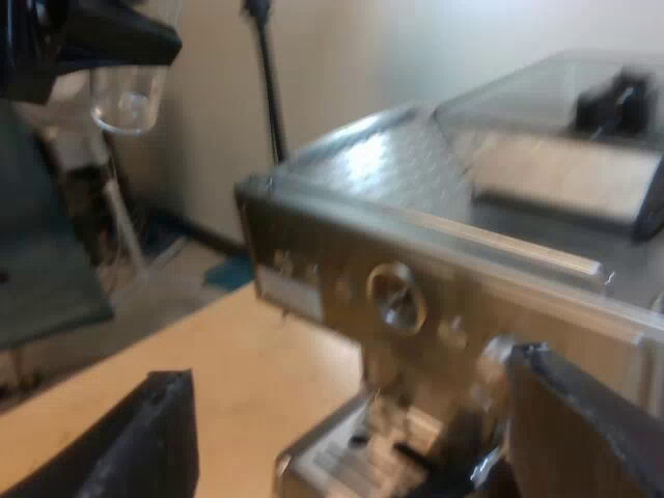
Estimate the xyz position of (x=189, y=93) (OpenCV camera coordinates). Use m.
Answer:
(-0.514, -0.565, 2.153)

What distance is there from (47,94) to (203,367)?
539 millimetres

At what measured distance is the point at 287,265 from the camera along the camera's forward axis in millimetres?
440

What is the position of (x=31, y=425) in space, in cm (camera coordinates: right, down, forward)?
(-35.6, 19.0, 73.4)

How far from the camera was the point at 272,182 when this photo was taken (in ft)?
1.44

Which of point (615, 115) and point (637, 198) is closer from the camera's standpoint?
point (637, 198)

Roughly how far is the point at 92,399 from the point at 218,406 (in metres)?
0.16

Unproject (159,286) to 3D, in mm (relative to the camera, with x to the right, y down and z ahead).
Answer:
(-679, 97, 2367)

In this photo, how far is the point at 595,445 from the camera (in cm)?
8.3

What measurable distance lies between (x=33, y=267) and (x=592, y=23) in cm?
137.8

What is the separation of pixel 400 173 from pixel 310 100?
1279 millimetres

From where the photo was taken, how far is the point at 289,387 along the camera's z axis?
2.437ft

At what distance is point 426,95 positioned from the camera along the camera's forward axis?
4.579 ft

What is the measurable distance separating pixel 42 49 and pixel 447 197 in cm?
23.1

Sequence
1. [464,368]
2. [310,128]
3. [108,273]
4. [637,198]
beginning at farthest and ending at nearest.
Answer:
[108,273]
[310,128]
[464,368]
[637,198]

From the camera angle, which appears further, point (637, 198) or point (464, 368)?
point (464, 368)

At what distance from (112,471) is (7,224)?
168.6cm

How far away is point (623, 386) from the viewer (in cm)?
28.1

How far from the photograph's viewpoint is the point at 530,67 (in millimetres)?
412

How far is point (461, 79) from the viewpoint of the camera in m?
1.32

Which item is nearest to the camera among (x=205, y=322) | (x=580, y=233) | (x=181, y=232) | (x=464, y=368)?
(x=580, y=233)

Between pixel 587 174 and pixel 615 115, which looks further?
pixel 615 115

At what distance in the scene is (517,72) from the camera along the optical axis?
0.41 m
